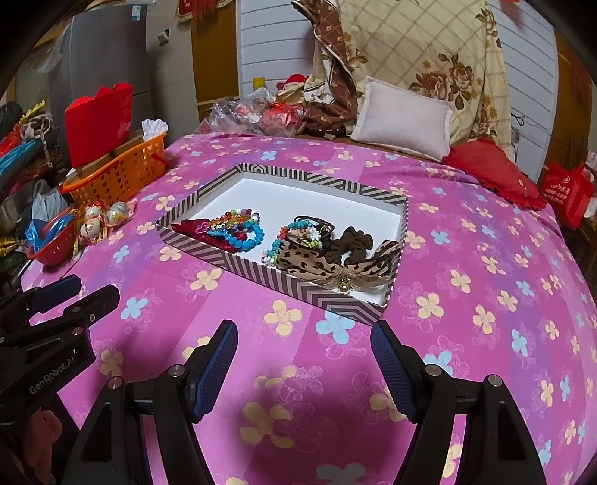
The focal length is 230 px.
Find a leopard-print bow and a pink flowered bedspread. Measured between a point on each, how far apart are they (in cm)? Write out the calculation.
Leopard-print bow: pixel (297, 260), depth ≈ 23.4 cm
Pink flowered bedspread: pixel (492, 293), depth ≈ 23.8 cm
Offset across the image ≈ 27.6 cm
Depth offset = 23.8 − 23.4 = 0.4 cm
Straight-line distance = √(offset across the image² + depth offset²) = √(27.6² + 0.4²) = 27.6 cm
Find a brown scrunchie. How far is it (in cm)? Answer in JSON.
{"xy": [355, 241], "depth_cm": 26.4}
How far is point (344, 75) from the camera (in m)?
0.71
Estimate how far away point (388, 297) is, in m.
0.20
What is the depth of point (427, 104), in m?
0.70
